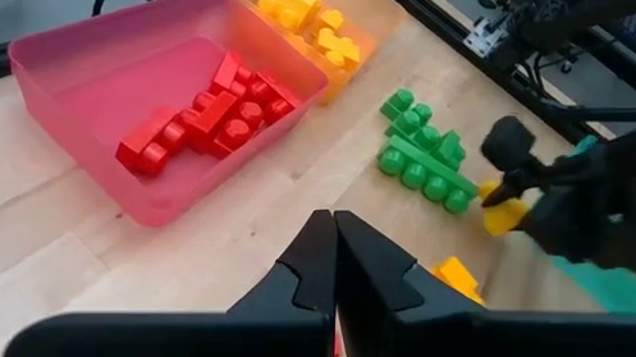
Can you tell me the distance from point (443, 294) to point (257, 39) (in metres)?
0.469

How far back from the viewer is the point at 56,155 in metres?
0.347

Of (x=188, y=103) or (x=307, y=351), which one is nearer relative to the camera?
(x=307, y=351)

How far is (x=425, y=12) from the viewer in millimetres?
816

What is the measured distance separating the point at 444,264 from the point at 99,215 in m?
0.340

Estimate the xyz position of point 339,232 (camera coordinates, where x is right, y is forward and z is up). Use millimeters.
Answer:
(5, 92, -12)

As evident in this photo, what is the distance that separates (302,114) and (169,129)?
0.163 meters

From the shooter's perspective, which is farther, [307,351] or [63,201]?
[63,201]

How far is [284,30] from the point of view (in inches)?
20.08

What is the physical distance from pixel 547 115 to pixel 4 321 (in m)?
0.853

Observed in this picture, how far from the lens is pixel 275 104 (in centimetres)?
46.1

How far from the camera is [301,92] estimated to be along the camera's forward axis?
0.487 metres

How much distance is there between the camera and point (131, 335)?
3.4 cm

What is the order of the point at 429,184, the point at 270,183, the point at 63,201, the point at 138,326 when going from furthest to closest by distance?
the point at 429,184 > the point at 270,183 > the point at 63,201 > the point at 138,326

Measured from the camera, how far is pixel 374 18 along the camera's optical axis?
0.687 m

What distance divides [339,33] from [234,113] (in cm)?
32.5

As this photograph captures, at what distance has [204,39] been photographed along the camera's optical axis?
511 mm

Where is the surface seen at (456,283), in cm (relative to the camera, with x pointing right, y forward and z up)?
(14.0, 43.5, -10.7)

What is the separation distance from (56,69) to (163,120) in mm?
109

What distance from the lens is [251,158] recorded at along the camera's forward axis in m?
0.436

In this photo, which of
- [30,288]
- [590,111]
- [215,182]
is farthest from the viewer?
[590,111]

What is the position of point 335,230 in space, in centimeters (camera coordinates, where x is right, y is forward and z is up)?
(0.4, 9.2, -1.1)

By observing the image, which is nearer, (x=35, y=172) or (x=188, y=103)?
(x=35, y=172)
